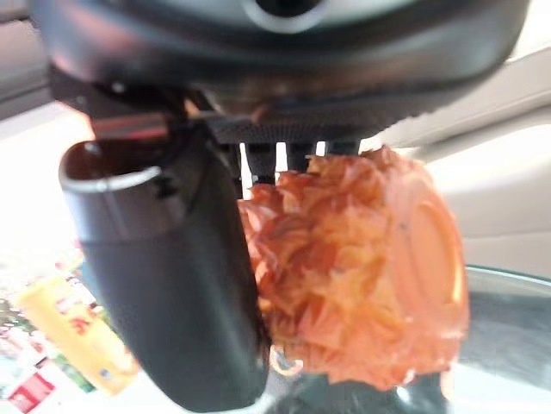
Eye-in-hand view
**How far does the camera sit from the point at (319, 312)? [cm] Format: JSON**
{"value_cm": 7.6}

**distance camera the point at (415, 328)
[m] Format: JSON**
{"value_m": 0.074}

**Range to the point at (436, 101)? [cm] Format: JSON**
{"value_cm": 6.0}

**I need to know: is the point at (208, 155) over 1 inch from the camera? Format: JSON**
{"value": true}

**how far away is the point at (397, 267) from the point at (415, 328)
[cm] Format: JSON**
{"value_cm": 1.7}

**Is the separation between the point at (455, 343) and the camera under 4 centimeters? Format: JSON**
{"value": false}

